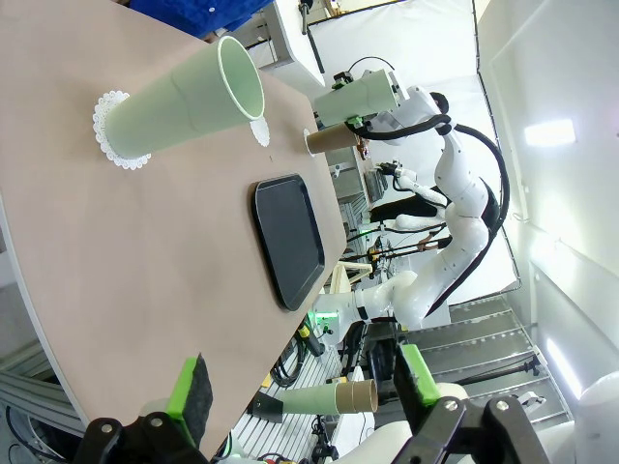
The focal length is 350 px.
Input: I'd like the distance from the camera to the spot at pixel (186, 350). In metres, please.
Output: 0.38 meters
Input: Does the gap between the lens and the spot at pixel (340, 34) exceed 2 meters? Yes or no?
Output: yes
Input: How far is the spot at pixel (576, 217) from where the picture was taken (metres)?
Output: 2.58 meters
